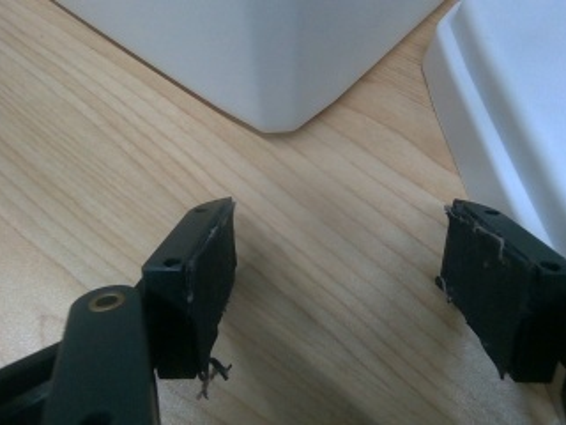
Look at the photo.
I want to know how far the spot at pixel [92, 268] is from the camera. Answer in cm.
Approx. 11 centimeters.

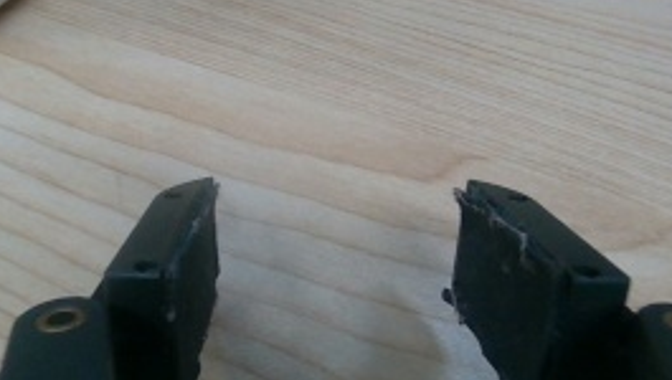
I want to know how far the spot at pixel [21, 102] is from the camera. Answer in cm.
Approx. 13 centimeters.

